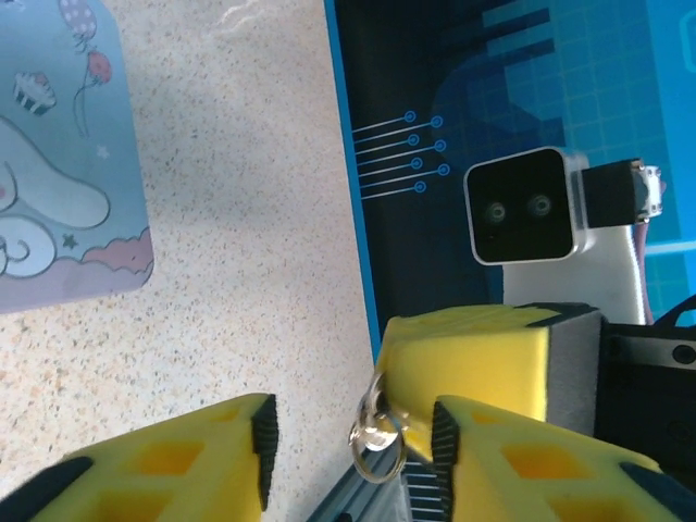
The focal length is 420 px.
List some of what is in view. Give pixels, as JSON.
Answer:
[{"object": "key", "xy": [375, 436]}]

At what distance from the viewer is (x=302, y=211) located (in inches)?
19.02

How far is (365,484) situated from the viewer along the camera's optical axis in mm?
536

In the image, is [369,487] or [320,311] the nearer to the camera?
[320,311]

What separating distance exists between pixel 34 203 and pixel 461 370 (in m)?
0.152

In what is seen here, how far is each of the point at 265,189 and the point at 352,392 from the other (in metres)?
0.279

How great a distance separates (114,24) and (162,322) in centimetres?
17.6

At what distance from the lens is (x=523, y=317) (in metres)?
0.117

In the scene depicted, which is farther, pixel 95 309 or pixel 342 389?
pixel 342 389

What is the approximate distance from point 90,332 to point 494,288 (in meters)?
0.519

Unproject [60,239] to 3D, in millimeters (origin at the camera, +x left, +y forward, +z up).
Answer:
(105, 153, 8)

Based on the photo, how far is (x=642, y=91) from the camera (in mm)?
530

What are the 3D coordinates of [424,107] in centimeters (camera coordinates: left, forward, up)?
(-11.7, 64.5, 23.4)

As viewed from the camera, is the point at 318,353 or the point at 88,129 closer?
the point at 88,129

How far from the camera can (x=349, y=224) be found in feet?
1.985

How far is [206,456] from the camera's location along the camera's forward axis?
0.065 m

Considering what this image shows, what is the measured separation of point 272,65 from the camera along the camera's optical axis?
0.463 meters

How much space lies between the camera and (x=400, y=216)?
0.666 m
